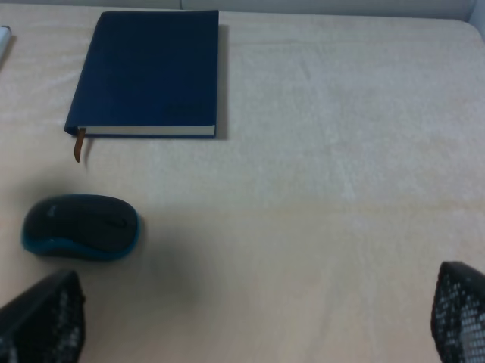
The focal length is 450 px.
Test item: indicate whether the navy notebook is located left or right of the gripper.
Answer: left
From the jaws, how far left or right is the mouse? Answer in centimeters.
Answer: 12.7 centimeters to the left
